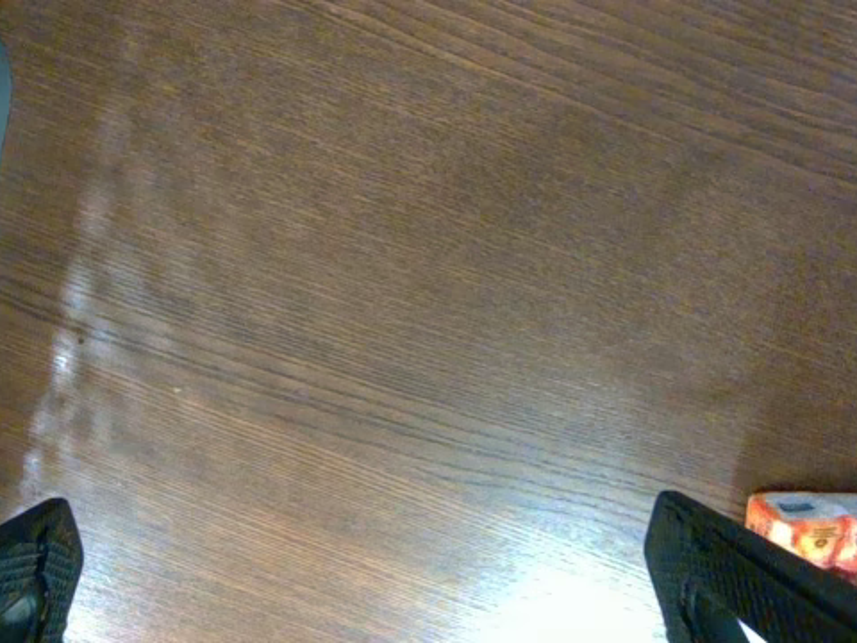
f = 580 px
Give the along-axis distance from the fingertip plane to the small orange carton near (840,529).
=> Looks like 10.2 cm.
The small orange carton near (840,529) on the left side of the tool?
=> Nope
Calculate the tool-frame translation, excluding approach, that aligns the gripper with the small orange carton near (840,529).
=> Move 19.2 cm right and 10.5 cm down.
